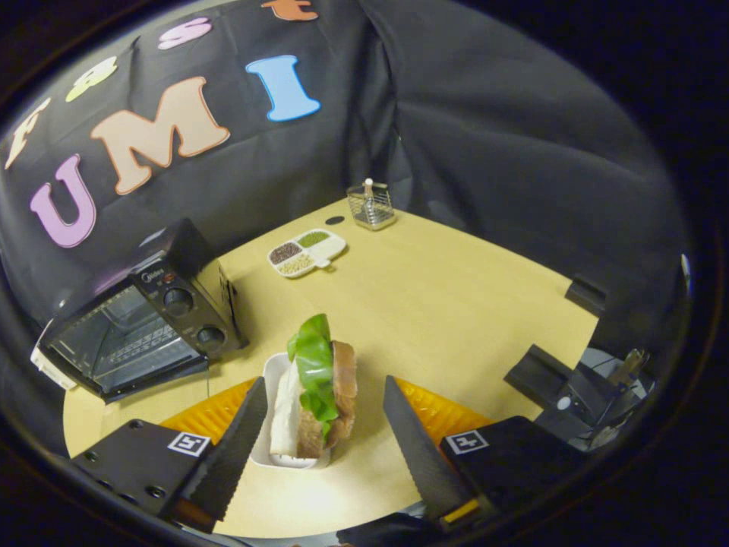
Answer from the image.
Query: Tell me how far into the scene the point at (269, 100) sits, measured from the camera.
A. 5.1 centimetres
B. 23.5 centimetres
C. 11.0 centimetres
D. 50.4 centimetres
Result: D
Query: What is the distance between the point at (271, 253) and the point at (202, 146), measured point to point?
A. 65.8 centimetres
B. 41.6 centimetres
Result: B
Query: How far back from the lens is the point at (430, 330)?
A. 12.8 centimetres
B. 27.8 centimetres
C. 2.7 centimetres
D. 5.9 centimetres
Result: B
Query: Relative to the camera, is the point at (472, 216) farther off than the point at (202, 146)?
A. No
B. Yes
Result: B
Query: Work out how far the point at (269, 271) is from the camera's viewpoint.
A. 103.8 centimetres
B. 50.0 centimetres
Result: B
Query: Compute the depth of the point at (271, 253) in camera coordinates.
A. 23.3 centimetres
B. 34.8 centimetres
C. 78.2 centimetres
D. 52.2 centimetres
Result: D
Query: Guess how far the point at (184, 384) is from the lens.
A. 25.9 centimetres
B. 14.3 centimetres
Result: A
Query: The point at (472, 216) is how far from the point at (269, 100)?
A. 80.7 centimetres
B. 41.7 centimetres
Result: A
